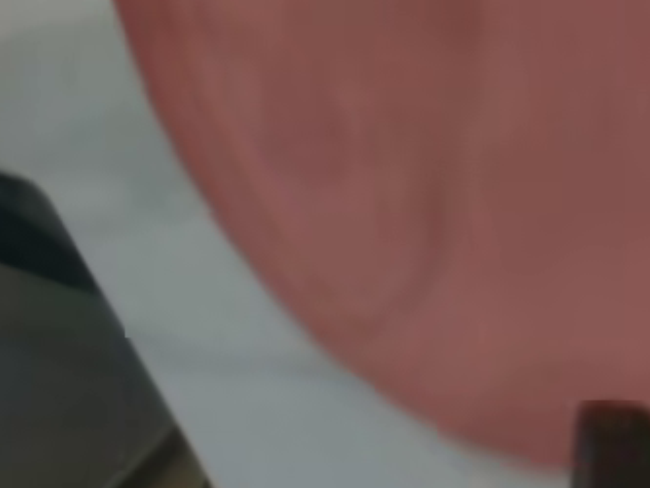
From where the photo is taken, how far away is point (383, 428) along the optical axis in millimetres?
372

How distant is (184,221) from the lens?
16.92 inches

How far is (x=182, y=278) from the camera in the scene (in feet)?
1.389

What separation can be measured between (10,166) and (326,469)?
0.189m

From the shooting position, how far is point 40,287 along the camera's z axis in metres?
1.118

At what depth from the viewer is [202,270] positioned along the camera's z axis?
42.0cm

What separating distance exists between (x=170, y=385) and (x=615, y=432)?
12.20 inches

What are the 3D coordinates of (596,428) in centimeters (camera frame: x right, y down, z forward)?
(2.7, 1.8, 11.7)

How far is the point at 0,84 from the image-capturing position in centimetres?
49.1

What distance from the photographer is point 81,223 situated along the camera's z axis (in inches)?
17.77

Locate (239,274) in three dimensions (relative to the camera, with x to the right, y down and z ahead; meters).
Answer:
(-0.030, 0.010, 0.412)

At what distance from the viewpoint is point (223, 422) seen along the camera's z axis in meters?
0.399

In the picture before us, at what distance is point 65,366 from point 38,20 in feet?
2.407

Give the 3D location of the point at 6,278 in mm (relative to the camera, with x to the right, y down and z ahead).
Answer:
(-285, 30, 1083)

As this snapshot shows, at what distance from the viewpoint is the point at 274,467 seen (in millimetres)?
386
